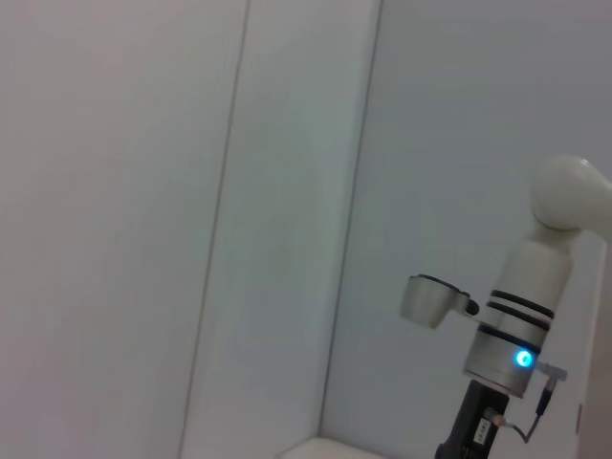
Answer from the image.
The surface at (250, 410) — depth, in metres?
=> 0.789 m
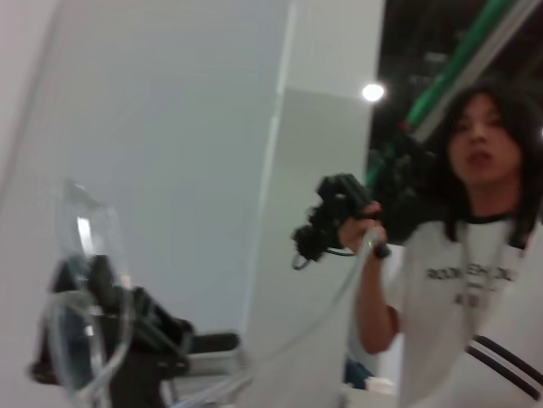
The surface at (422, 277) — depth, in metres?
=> 1.199 m
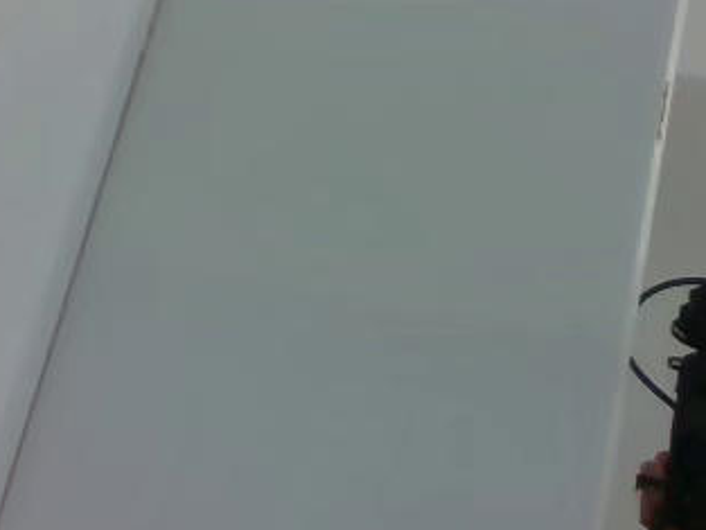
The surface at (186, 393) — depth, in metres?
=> 0.951 m
